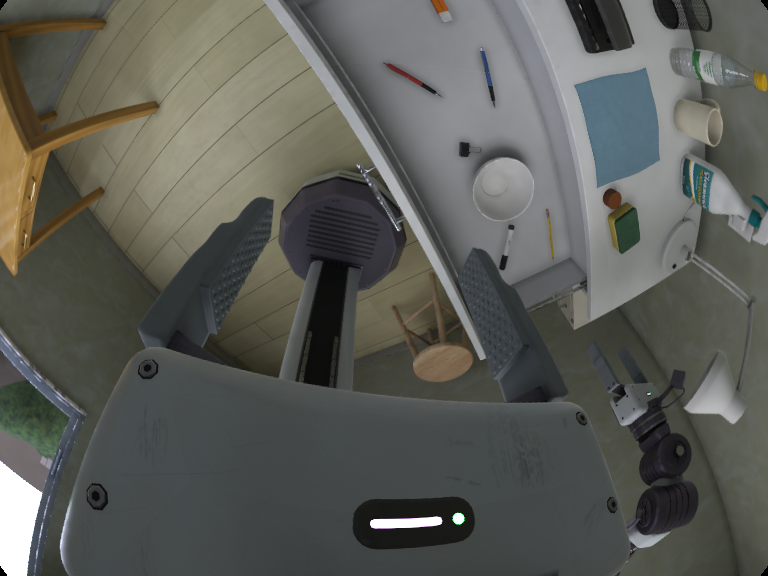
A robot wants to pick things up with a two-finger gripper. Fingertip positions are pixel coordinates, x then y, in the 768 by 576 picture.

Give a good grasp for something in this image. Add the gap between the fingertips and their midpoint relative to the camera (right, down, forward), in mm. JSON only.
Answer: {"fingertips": [[406, 90], [419, 68]], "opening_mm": 56, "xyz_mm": [58, -421, 467]}

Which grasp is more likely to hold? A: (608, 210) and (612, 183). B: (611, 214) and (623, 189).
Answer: A

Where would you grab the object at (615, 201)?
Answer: [[603, 209], [616, 184]]

